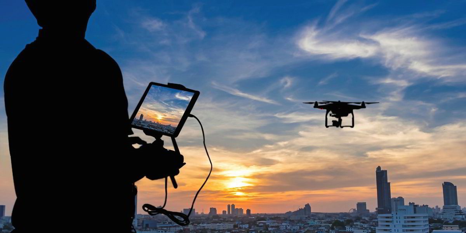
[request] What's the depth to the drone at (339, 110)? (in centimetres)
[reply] 416 centimeters
